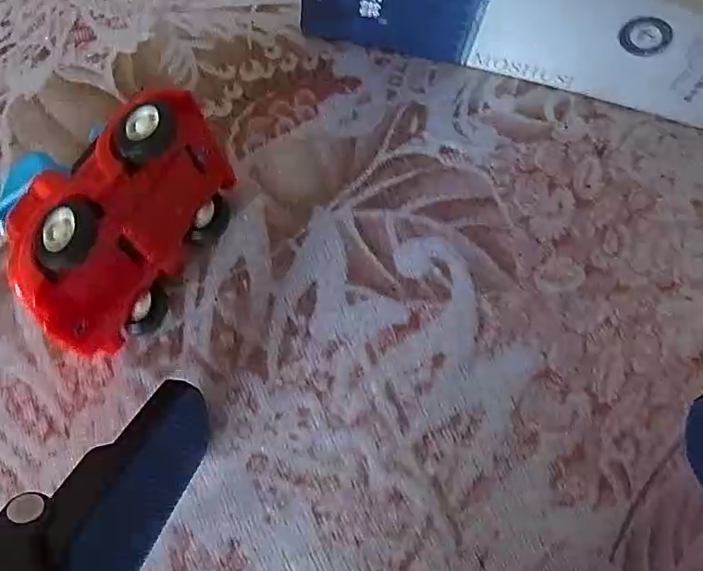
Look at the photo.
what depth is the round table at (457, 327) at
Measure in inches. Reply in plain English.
It's 5.2 inches away.
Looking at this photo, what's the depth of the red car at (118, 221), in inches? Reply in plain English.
4.1 inches from the camera.
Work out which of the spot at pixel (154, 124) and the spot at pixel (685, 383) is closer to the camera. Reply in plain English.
Should be the spot at pixel (154, 124).
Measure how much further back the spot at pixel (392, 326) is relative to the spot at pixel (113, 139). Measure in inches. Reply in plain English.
Around 1.1 inches, I think.
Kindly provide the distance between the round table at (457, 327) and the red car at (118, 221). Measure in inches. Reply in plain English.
3.1 inches or so.
